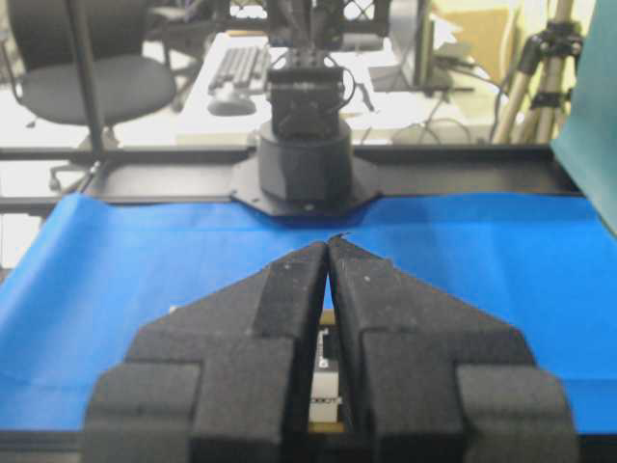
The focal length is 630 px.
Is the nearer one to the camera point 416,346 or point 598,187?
point 416,346

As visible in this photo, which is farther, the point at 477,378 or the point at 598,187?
the point at 598,187

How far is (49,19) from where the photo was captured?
83.63 inches

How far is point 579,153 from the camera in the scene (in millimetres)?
833

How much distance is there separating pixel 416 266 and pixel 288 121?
0.23m

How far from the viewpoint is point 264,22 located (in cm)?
70.2

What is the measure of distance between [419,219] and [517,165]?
9.43 inches

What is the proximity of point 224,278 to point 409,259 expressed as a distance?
210 mm

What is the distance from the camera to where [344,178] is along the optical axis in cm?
80.0

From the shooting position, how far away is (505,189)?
858 millimetres

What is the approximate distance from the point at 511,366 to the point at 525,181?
852 millimetres

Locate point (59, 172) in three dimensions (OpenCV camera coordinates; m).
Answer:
(-0.388, -0.108, 0.991)

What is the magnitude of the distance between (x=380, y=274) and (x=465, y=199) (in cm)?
71.3

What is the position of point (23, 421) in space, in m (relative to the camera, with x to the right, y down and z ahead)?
(-0.230, 0.148, 0.512)

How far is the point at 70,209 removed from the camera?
809 mm

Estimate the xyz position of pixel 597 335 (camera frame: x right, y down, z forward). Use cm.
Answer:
(27.8, 9.0, 59.5)

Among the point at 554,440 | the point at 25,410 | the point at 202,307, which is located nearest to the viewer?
the point at 554,440

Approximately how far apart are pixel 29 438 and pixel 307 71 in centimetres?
47.5

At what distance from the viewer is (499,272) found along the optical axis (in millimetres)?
686

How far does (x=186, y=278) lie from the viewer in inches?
27.28

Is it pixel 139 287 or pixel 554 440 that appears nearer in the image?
pixel 554 440

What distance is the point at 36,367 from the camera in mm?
568

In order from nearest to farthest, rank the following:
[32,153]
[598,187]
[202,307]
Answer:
1. [202,307]
2. [598,187]
3. [32,153]
